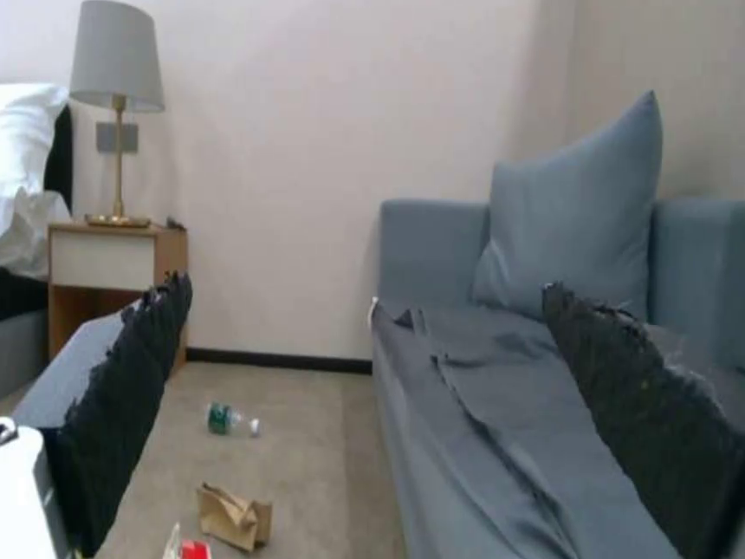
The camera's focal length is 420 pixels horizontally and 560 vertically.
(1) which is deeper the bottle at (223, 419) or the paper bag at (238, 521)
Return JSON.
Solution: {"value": "bottle"}
